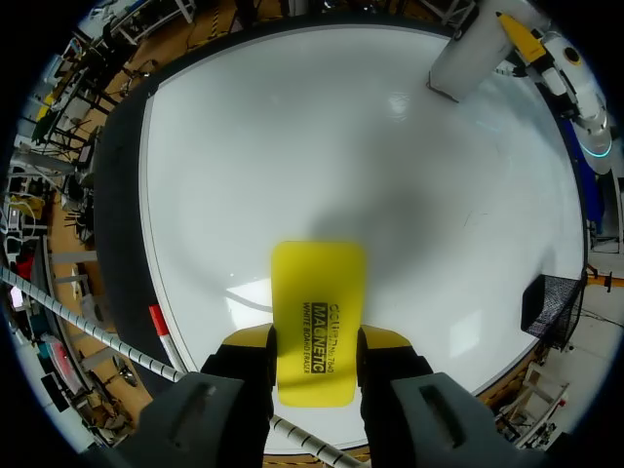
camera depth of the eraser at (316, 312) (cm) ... 9.9
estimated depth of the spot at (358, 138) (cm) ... 17.4
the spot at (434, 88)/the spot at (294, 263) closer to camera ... spot at (294, 263)
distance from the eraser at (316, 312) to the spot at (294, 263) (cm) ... 2.7
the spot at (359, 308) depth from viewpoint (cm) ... 10.2
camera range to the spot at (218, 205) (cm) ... 17.5
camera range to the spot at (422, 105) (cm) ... 17.3
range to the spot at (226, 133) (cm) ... 17.6
